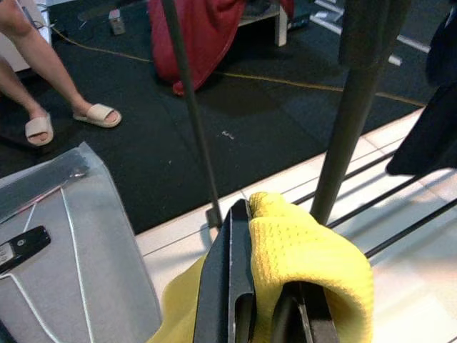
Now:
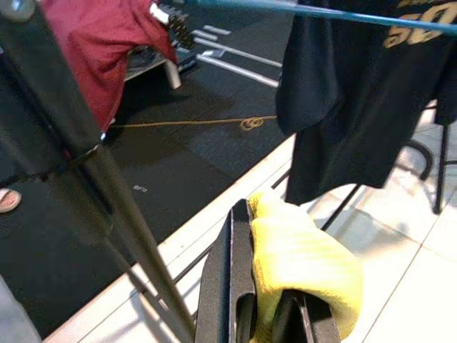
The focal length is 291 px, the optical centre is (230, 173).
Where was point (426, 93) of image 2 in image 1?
out of view
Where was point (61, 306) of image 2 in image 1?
[142, 219]
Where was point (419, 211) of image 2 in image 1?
out of view
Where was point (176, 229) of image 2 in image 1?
[256, 181]
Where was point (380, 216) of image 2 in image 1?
out of view
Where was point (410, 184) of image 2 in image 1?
out of view
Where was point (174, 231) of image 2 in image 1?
[254, 183]
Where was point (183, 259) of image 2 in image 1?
hidden
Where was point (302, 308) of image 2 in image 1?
on the gripper
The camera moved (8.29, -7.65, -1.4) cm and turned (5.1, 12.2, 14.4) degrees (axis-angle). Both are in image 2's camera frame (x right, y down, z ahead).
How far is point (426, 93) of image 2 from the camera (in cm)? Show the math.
Same point in image 1: out of view, so can't triangulate
Estimated depth ≈ 59.8 cm
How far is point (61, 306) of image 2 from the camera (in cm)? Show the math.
Same point in image 1: (142, 219)
Lens distortion: small
With the camera's turn undone = (142, 219) rotated by (-5.1, -12.2, -14.4) degrees = (86, 283)
Parallax in x = 86 - 61 = 25 px
Pixels from centre = 86 - 230 = -144 px
Depth = (focal length × move right - pixels from centre × move ahead) / parallax = (291 × 8.29 - (-144) × (-1.4)) / 25 = (2412.39 - 201.6) / 25 = 2210.79 / 25 = 88.4 cm
